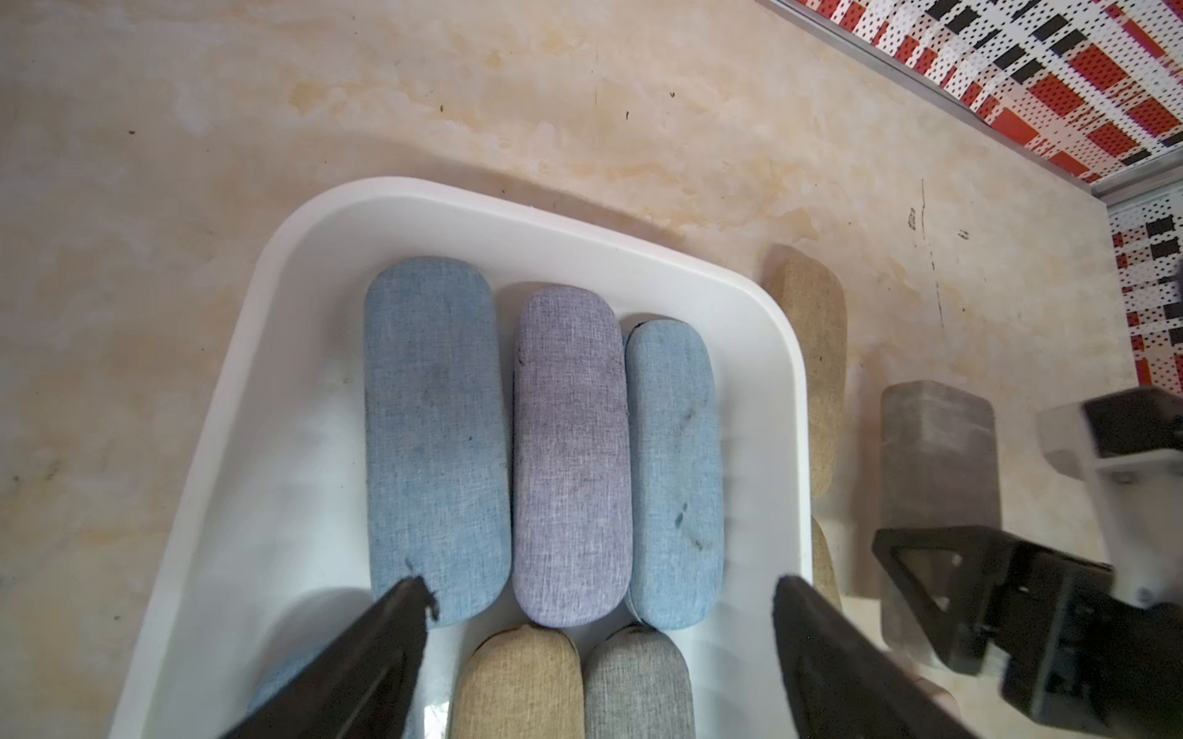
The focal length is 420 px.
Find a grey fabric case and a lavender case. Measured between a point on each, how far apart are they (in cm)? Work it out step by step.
Grey fabric case: pixel (636, 685), depth ~ 20.0 cm
Lavender case: pixel (570, 447), depth ~ 20.3 cm
Difference in the image plane ~ 11.2 cm
Depth difference = 20.3 - 20.0 = 0.3 cm
Straight-line distance = sqrt(difference in the image plane**2 + depth difference**2) = sqrt(11.2**2 + 0.3**2) = 11.2 cm
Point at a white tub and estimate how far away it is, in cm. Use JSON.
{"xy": [269, 359], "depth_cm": 14.9}
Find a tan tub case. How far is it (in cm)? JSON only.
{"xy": [517, 685], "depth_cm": 17.8}
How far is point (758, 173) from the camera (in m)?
0.340
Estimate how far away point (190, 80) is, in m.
0.212
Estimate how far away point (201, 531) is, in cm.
12.9
